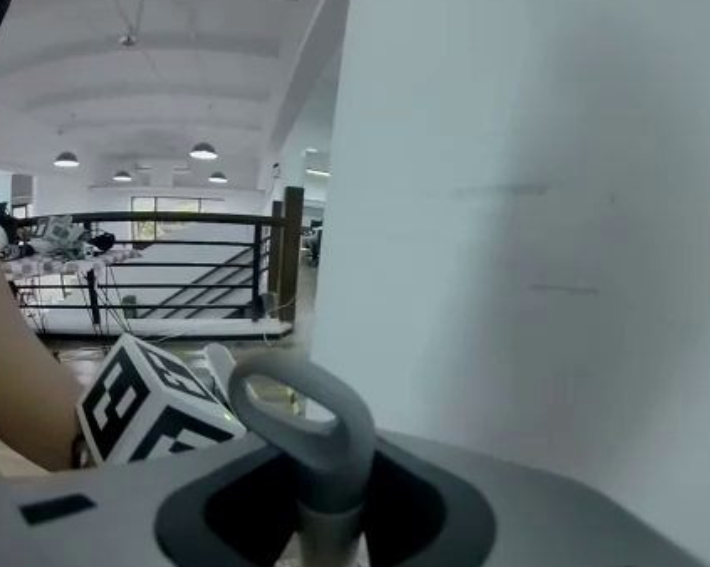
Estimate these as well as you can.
The point at (249,83) appears at a camera distance of 356.0 cm.
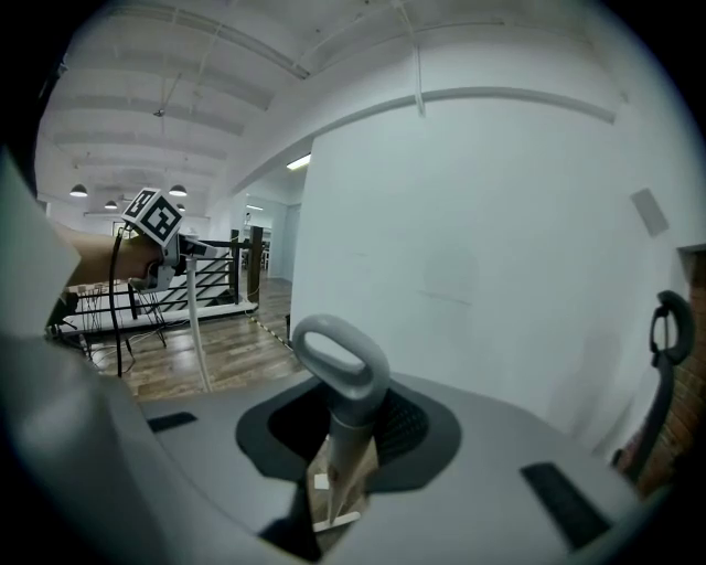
The point at (285,318) appears at a camera distance of 226.5 cm.
